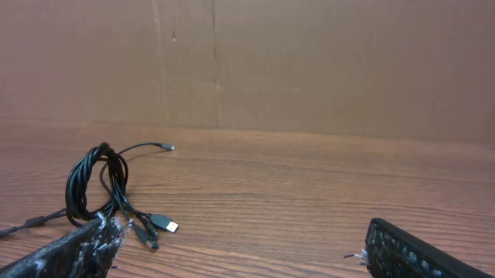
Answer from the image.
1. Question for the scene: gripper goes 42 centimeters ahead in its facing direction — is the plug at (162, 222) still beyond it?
No
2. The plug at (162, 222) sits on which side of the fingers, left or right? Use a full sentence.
The plug at (162, 222) is positioned to the gripper's left.
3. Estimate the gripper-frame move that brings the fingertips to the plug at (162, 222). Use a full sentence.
The fingertips will meet the plug at (162, 222) after a gripper-frame move of 11.4 centimeters left, 17.6 centimeters down and 19.0 centimeters forward.
